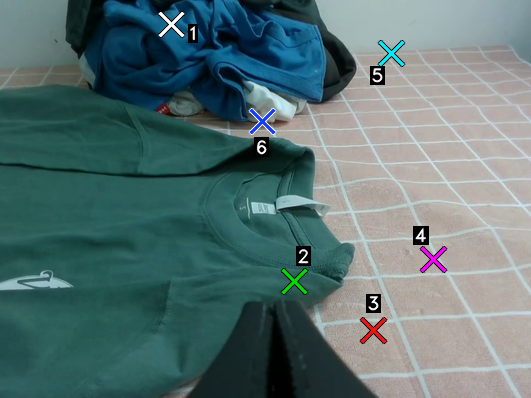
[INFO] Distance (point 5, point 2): 0.55 m
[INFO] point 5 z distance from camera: 0.77 m
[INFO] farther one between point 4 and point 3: Point 4
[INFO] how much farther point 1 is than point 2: 0.18 m
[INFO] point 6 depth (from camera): 0.56 m
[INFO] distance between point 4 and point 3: 0.09 m
